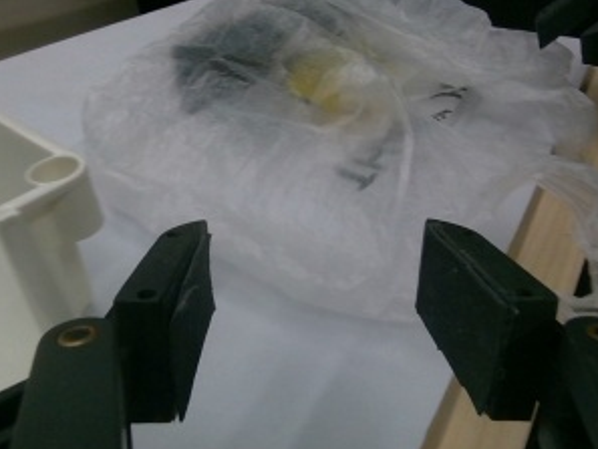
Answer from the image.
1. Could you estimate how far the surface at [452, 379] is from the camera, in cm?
17.5 centimetres from the camera.
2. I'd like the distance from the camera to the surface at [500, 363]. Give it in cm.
I'd say 7.3 centimetres.
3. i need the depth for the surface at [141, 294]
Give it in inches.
I'd estimate 2.8 inches.
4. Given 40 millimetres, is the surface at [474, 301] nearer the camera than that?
no
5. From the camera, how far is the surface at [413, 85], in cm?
That's 37.7 centimetres.
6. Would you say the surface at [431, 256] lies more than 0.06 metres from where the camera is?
yes
